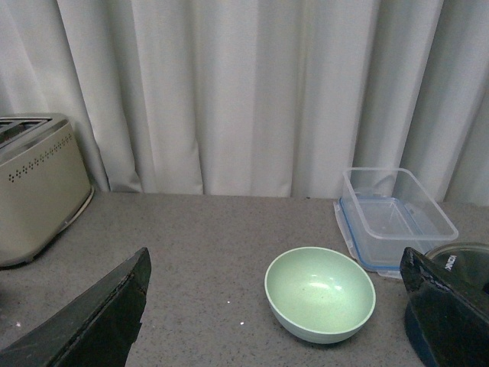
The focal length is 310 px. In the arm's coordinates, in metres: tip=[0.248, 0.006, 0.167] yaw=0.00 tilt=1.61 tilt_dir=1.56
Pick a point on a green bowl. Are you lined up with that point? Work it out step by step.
Green bowl: at (319, 292)
Spot straight below the gripper: below the picture
Offset right in the picture ≈ 0.090 m
Offset up in the picture ≈ 0.232 m
Picture right, in the arm's axes = (cos(yaw), sin(yaw)) = (cos(0.00), sin(0.00)) = (1.000, 0.000)
Picture up, in the arm's axes = (-sin(yaw), cos(yaw)) = (0.000, 1.000)
Move = offset right * picture right + offset up * picture up = 0.090 * (1.000, 0.000) + 0.232 * (0.000, 1.000) = (0.090, 0.232) m
Target = tip + move = (0.248, 0.006) + (0.090, 0.232) = (0.338, 0.238) m
Distance to move = sqrt(0.090^2 + 0.232^2) = 0.249 m
Lined up (within 0.02 m)? 0.249 >= 0.02, so no
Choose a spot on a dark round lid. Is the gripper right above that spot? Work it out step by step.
Dark round lid: at (466, 259)
Spot straight below the gripper: below the picture
Offset right in the picture ≈ 0.274 m
Offset up in the picture ≈ 0.224 m
Picture right, in the arm's axes = (cos(yaw), sin(yaw)) = (cos(0.00), sin(0.00)) = (1.000, 0.000)
Picture up, in the arm's axes = (-sin(yaw), cos(yaw)) = (0.000, 1.000)
Move = offset right * picture right + offset up * picture up = 0.274 * (1.000, 0.000) + 0.224 * (0.000, 1.000) = (0.274, 0.224) m
Target = tip + move = (0.248, 0.006) + (0.274, 0.224) = (0.522, 0.230) m
Distance to move = sqrt(0.274^2 + 0.224^2) = 0.354 m
Lined up (within 0.02 m)? 0.354 >= 0.02, so no
